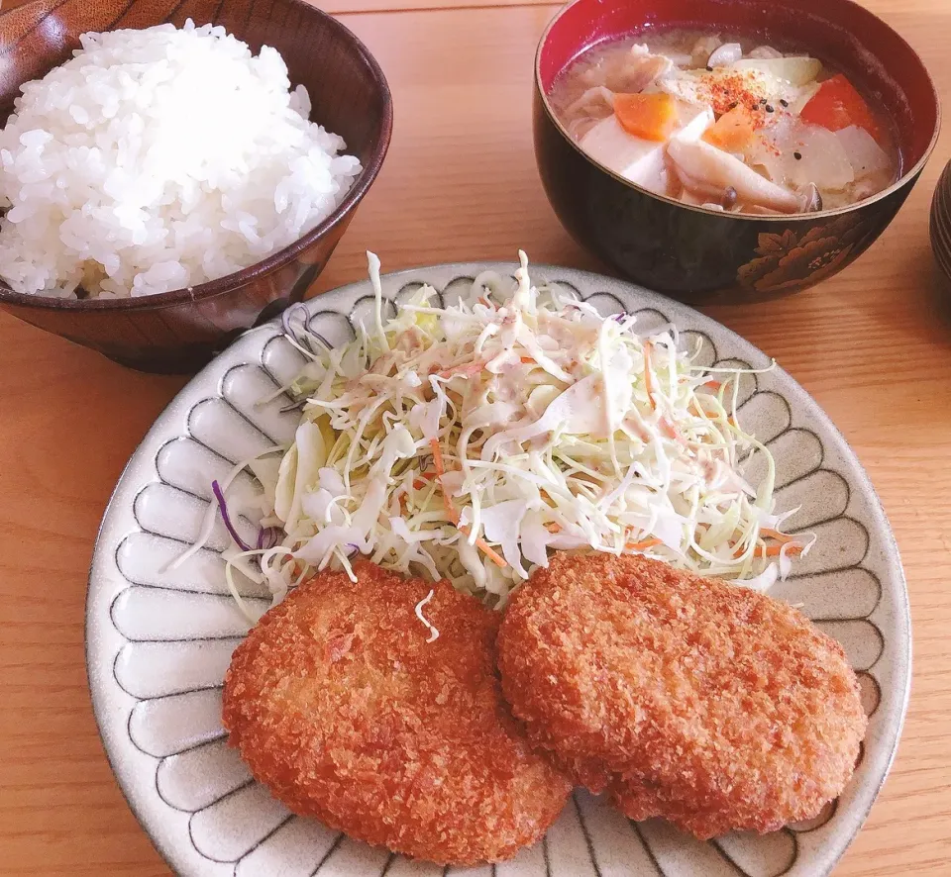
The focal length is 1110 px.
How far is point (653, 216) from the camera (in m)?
0.32
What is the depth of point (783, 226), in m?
0.31
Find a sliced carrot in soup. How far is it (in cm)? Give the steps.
Position in the image: (839, 107)
Opposite edges: (812, 98), (878, 124)
Size in the image = sqrt((878 - 812)^2 + (124 - 98)^2) = 71 px
Real size ≈ 2.3 cm
Depth = focal length * real size / size in the image = 1110 * 2.3 / 71 = 36.0 cm
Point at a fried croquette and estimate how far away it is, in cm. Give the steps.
Position in the image: (680, 694)
Opposite edges: (504, 620), (852, 765)
Size in the image = sqrt((852 - 504)^2 + (765 - 620)^2) = 377 px
Real size ≈ 9.1 cm
Depth = focal length * real size / size in the image = 1110 * 9.1 / 377 = 26.8 cm
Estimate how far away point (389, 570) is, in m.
0.31
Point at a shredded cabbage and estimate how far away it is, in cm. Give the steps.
Position in the image: (515, 446)
Opposite edges: (297, 435), (773, 462)
Size in the image = sqrt((773 - 297)^2 + (462 - 435)^2) = 477 px
Real size ≈ 13.5 cm
Depth = focal length * real size / size in the image = 1110 * 13.5 / 477 = 31.4 cm
